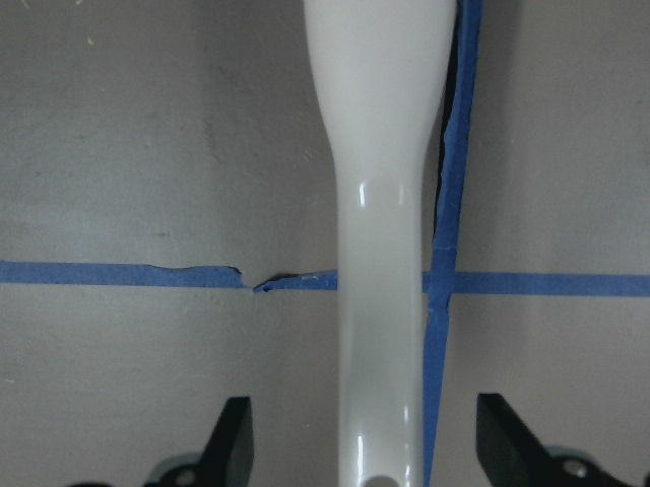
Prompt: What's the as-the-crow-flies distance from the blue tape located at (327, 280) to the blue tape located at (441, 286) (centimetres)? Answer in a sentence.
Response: The straight-line distance between the blue tape located at (327, 280) and the blue tape located at (441, 286) is 4.8cm.

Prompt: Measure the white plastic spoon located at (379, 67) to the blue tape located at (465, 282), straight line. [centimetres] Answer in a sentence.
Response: As the crow flies, the white plastic spoon located at (379, 67) to the blue tape located at (465, 282) is 10.9cm.

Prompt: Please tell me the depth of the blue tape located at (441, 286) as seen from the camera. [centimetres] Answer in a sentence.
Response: The distance from the camera to the blue tape located at (441, 286) is 19.7cm.

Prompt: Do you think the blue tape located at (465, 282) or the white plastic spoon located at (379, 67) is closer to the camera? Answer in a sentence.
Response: In this photo, of the blue tape located at (465, 282) and the white plastic spoon located at (379, 67), the one closer to the camera is the white plastic spoon.

